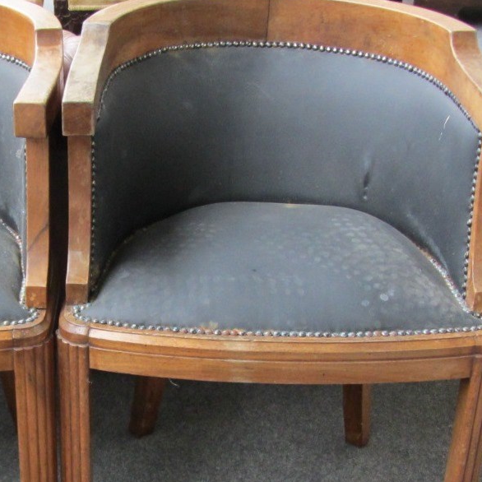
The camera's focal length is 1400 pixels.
(1) If you measured the black leather backrest upholstery @ (x=282, y=141) with a tape, what would you get along its longest side?
Solution: Somewhere around 0.50 m.
